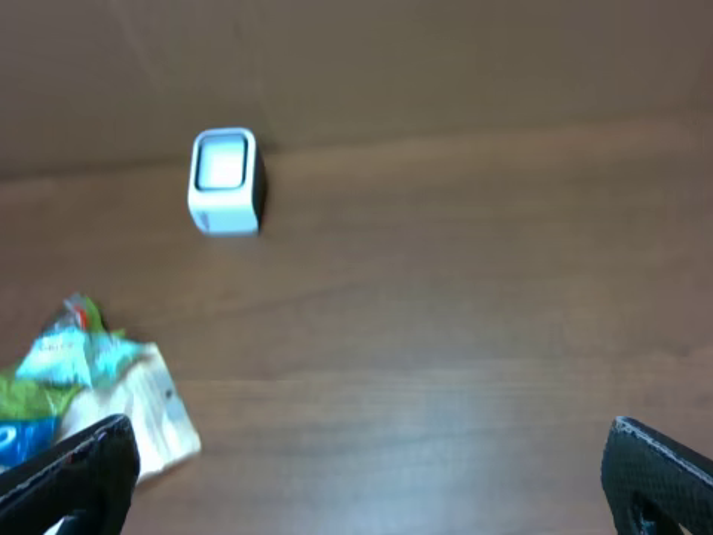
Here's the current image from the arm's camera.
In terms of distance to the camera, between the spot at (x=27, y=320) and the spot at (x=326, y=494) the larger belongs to the spot at (x=27, y=320).
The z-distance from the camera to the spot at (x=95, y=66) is 25.5 inches.
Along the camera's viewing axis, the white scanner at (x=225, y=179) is 25.3 inches out.
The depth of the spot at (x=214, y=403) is 21.5 inches.
